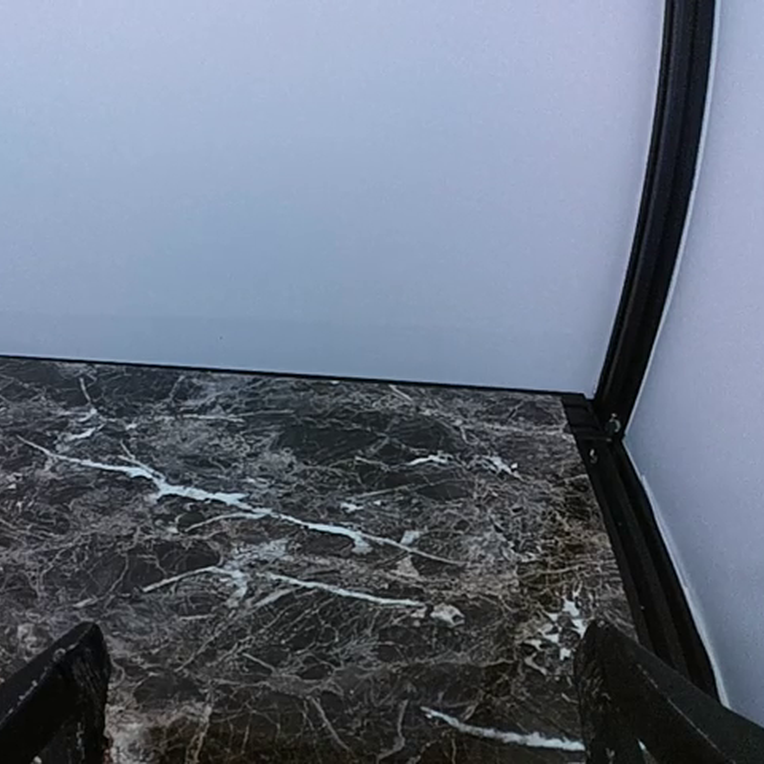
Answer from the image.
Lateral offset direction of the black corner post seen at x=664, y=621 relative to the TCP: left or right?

Right.

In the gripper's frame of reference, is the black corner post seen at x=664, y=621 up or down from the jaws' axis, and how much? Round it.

Down: 6in.

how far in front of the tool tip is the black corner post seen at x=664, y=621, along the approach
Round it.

4in.

